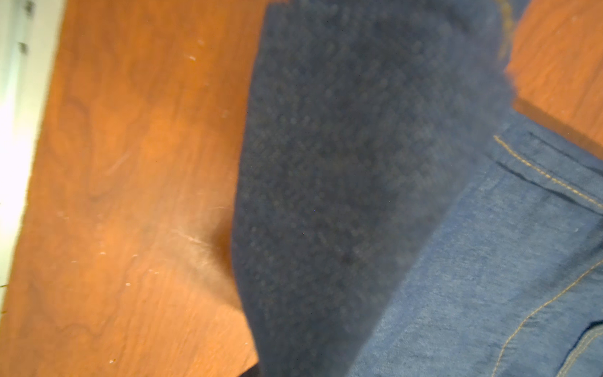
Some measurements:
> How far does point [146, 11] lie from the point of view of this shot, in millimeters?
121mm.
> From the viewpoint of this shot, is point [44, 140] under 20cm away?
Yes.
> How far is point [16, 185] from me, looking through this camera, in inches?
5.2in.
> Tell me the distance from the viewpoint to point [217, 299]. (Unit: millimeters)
171mm.
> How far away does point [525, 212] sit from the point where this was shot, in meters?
0.169m.
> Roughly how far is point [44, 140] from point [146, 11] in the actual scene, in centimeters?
8.4cm.
